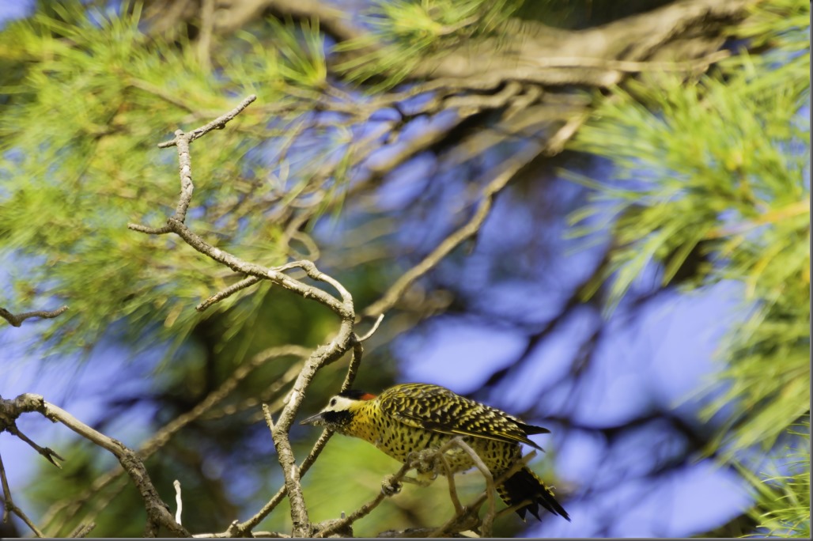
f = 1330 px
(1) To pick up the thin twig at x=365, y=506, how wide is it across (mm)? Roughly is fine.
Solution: 7
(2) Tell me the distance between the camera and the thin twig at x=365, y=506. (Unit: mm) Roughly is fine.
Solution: 969
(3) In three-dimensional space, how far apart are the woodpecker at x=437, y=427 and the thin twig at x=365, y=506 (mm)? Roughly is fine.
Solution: 245
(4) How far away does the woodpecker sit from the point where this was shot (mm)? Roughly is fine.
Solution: 1206
